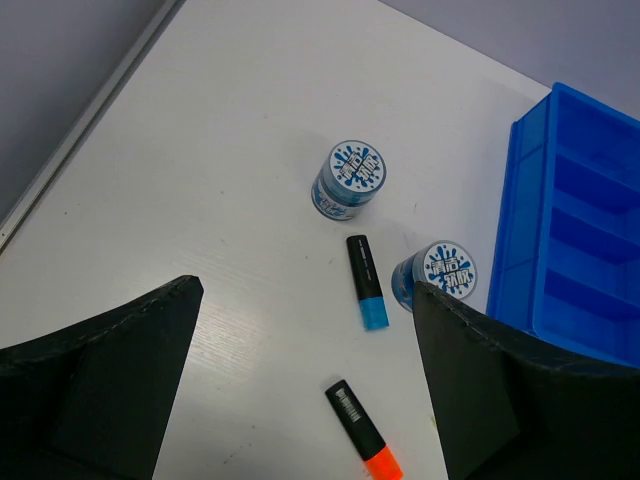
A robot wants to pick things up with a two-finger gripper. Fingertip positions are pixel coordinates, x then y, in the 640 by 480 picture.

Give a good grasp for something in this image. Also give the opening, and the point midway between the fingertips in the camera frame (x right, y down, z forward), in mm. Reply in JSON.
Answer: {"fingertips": [[316, 159], [379, 203]], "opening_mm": 84, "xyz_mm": [30, -68, 428]}

